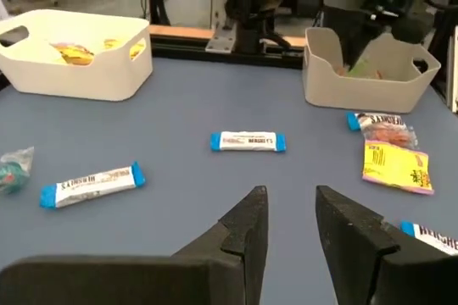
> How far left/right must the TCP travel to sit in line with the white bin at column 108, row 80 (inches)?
Left 9.2 in
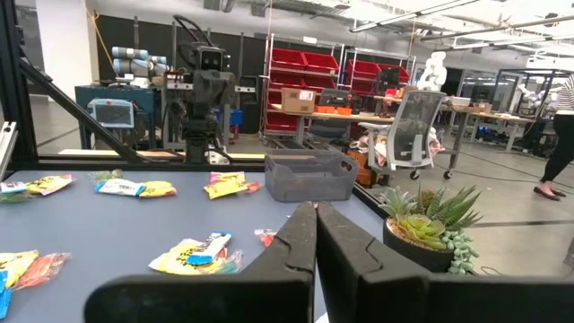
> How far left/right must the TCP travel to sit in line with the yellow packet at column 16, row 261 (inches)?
Left 13.1 in
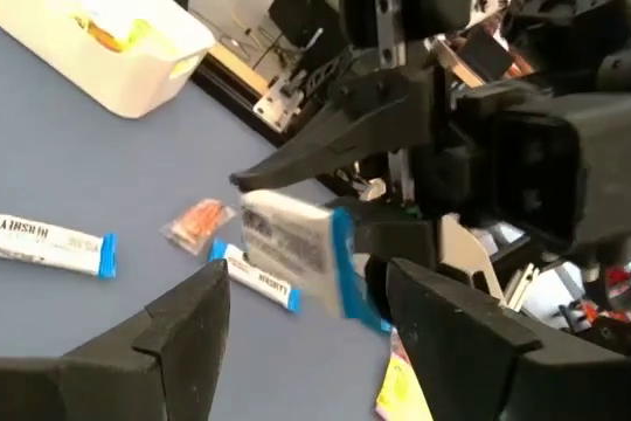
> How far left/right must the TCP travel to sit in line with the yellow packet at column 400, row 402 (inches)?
Right 4.2 in
